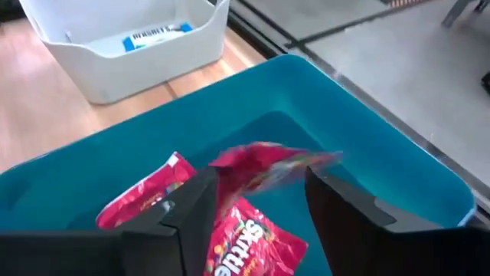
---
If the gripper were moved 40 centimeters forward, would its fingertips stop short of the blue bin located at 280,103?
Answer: no
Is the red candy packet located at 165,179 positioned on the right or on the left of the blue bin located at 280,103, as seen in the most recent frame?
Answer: left
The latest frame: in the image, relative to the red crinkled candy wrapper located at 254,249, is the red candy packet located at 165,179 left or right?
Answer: left
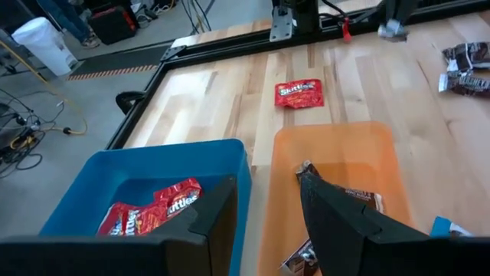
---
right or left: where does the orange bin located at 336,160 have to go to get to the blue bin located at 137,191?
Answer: left
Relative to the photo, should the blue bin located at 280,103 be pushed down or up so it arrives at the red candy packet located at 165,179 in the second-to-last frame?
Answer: down
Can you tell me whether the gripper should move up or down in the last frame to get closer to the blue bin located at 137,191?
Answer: down
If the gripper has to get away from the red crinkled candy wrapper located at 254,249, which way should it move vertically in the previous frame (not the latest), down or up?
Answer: up
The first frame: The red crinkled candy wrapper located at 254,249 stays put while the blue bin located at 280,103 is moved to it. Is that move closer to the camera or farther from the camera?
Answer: closer
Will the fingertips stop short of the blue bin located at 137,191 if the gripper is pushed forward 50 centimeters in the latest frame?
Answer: no
